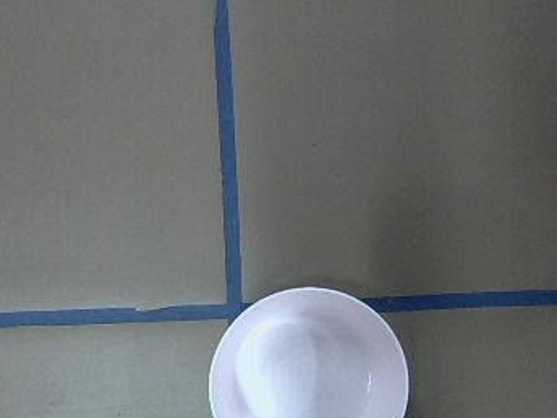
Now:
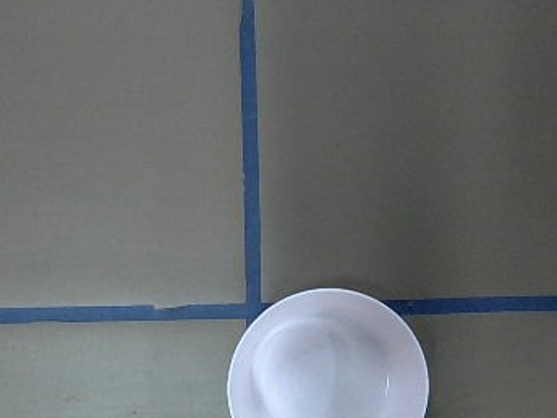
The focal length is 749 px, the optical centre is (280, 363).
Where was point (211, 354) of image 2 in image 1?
[193, 354]
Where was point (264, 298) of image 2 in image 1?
[245, 299]
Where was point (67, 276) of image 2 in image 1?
[49, 280]
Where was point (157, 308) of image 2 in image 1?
[139, 310]
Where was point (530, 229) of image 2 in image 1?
[508, 225]
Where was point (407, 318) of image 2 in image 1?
[386, 315]
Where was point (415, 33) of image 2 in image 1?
[389, 32]
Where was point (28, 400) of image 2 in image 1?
[13, 405]
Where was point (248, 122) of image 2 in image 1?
[226, 124]
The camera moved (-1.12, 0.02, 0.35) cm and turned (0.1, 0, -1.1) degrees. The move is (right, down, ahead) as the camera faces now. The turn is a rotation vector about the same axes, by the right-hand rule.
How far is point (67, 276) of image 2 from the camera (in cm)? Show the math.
In image 1: (49, 280)
Lens distortion: small
With the camera's turn undone = (49, 280) rotated by (-0.1, 0, 1.1) degrees = (51, 277)
Parallax in x = 51 - 67 = -16 px
Pixels from centre = 51 - 280 = -229 px
Depth = (focal length * move right - pixels from centre * move ahead) / parallax = (749 * (-1.12) - (-229) * 0.35) / (-16) = (-838.88 - (-80.15)) / (-16) = -758.73 / (-16) = 47.4 cm
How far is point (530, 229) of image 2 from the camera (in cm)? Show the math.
In image 1: (508, 225)
Lens distortion: small
With the camera's turn undone = (508, 225) rotated by (-0.1, 0, 1.1) degrees = (511, 231)
Parallax in x = 511 - 530 = -19 px
Pixels from centre = 511 - 280 = 231 px
Depth = (focal length * move right - pixels from centre * move ahead) / parallax = (749 * (-1.12) - 231 * 0.35) / (-19) = (-838.88 - 80.85) / (-19) = -919.73 / (-19) = 48.4 cm
